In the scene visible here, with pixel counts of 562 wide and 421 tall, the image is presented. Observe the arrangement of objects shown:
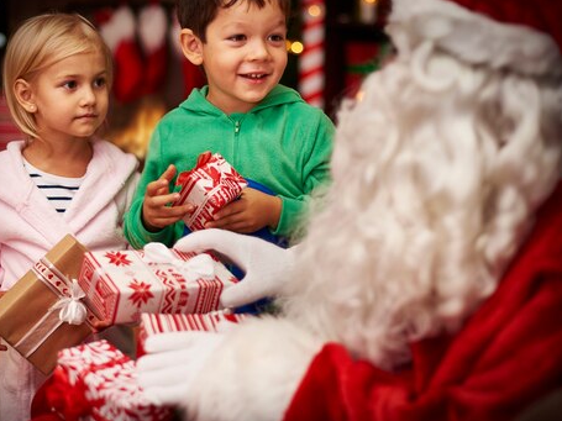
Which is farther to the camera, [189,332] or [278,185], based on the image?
[278,185]

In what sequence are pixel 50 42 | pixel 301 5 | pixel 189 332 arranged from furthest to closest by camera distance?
pixel 301 5
pixel 50 42
pixel 189 332

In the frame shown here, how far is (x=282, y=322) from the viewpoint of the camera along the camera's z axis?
3.45 ft

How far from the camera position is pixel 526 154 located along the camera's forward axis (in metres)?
0.85

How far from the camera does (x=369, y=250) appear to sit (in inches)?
36.2

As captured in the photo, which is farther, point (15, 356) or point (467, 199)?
point (15, 356)

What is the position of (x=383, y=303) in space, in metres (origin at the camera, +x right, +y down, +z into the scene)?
(0.11, 0.10, 0.92)

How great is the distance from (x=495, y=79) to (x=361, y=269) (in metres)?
0.25

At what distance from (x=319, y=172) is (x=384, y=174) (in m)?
0.52

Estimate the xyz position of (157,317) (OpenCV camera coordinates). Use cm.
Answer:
(-16, 14, 106)

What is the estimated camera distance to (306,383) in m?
0.92

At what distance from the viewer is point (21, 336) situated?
1.27 metres

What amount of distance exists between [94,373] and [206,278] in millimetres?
229

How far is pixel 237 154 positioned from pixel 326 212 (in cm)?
40

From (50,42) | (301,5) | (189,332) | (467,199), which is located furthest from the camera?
(301,5)

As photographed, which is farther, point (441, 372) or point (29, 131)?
point (29, 131)

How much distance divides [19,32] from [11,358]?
1.84 ft

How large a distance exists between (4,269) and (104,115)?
325 millimetres

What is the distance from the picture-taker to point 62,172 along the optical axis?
147cm

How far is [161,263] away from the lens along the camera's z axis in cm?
122

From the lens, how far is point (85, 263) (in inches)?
47.7

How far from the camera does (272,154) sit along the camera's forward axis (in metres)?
1.41

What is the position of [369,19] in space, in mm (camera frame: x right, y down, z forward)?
(383, -825, 3600)
